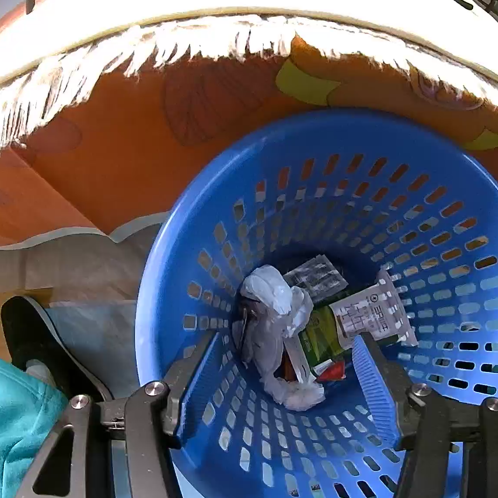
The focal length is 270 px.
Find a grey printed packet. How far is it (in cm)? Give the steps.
Position in the image: (317, 274)
Opposite edges: (304, 263), (327, 299)
Size in the image = √((327 − 304)² + (299 − 263)²) = 43 px
Real size ≈ 5.4 cm
Distance = focal length × real size ÷ size in the image = 270 × 5.4 ÷ 43 = 33.9 cm
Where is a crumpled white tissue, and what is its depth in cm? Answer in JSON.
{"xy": [280, 307], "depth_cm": 27.5}
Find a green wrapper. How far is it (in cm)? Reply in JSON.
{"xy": [320, 341], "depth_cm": 29.4}
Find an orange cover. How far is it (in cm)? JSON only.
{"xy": [132, 145], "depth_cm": 10.9}
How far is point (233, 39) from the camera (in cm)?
6.3
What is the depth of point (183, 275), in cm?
11.8
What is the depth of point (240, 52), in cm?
6.4
